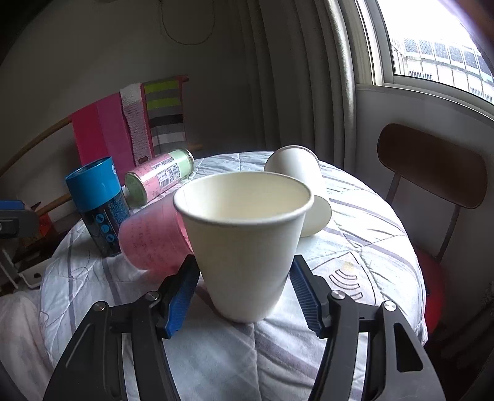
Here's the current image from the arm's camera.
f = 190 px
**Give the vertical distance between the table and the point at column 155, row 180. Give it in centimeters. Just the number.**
3.4

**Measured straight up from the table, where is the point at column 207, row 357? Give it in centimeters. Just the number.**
0.0

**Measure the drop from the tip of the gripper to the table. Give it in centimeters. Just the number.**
2.3

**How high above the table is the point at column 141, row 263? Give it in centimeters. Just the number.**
1.9

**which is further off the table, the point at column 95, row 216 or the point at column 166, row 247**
point at column 95, row 216

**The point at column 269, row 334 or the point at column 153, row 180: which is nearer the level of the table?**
point at column 269, row 334

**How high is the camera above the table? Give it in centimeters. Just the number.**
12.1

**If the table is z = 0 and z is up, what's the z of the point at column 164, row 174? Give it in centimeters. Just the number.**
3.4

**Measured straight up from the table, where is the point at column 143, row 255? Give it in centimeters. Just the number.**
2.7

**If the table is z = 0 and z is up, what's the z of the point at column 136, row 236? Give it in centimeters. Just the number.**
4.2

